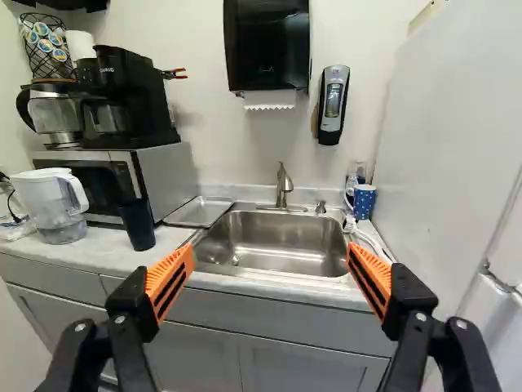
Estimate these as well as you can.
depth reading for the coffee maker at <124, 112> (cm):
78
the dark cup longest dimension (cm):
17
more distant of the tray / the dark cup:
tray
